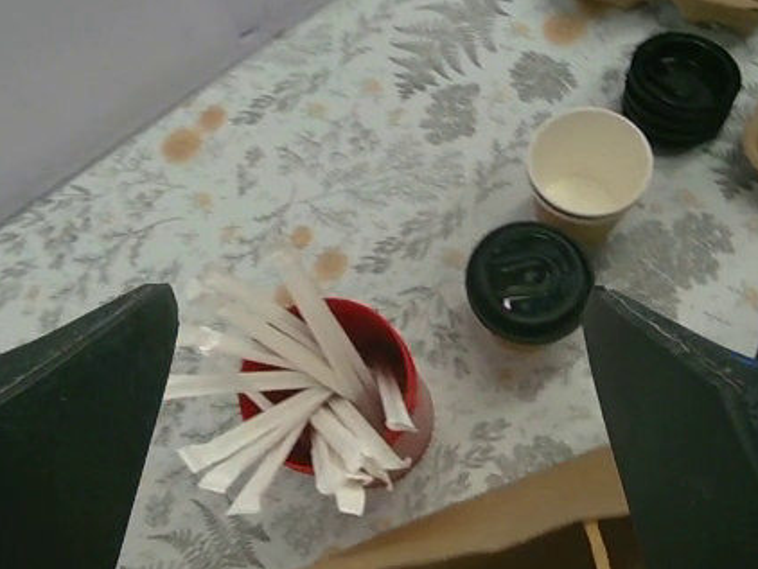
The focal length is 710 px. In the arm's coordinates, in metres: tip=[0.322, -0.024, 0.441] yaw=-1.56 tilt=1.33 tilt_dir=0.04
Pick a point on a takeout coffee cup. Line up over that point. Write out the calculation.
Takeout coffee cup: at (590, 158)
Where the gripper would land: (464, 485)
Offset right in the picture ≈ 0.104 m
Offset up in the picture ≈ 0.212 m
Picture right, in the arm's axes = (cos(yaw), sin(yaw)) = (cos(-1.56), sin(-1.56)) = (0.011, -1.000)
Picture up, in the arm's axes = (-sin(yaw), cos(yaw)) = (1.000, 0.011)
Move = offset right · picture right + offset up · picture up = 0.104 · (0.011, -1.000) + 0.212 · (1.000, 0.011) = (0.213, -0.102) m
Goal = tip + move = (0.322, -0.024) + (0.213, -0.102) = (0.535, -0.126) m
Length of the move = √(0.213² + (-0.102)²) = 0.236 m
Already lined up (within 0.02 m)? 0.236 ≥ 0.02, so no
